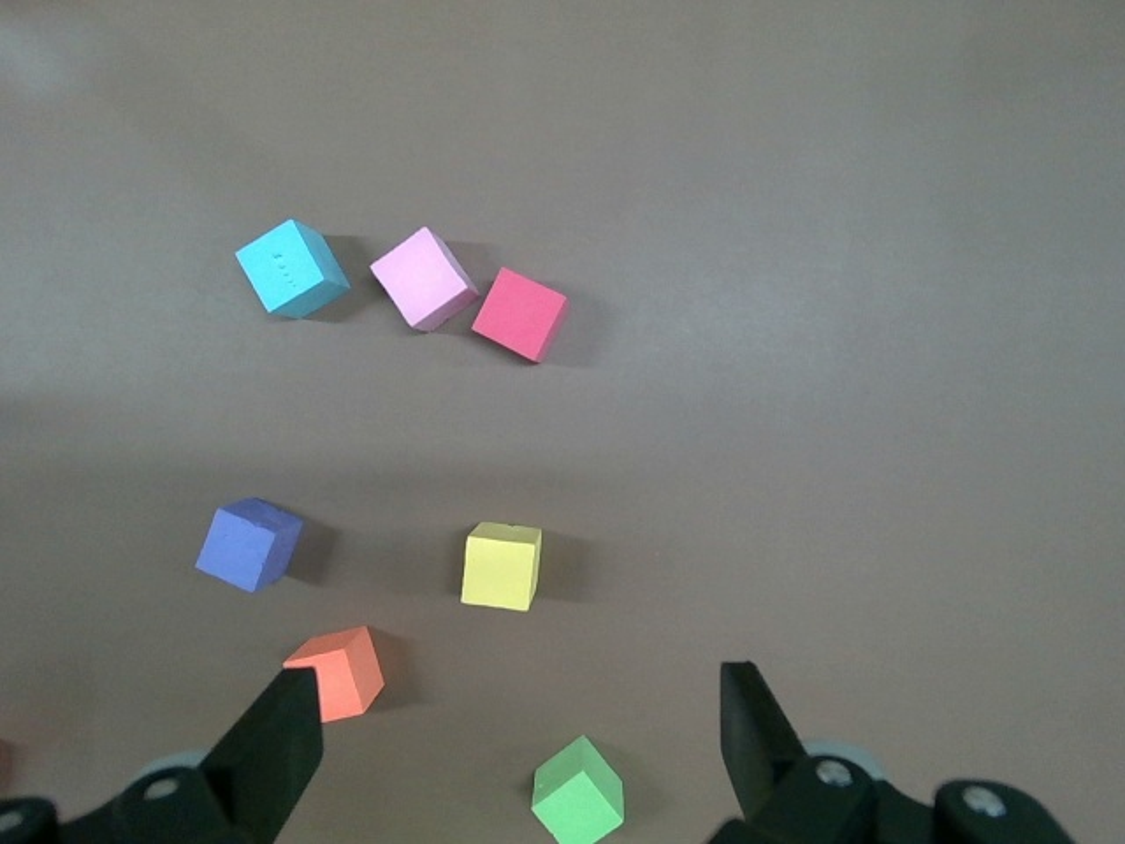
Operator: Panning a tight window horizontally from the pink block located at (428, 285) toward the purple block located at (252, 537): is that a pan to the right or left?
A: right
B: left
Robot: B
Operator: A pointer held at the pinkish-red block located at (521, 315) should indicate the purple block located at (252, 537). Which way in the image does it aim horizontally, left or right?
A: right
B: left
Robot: B
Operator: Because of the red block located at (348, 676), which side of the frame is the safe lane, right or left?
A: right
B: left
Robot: A
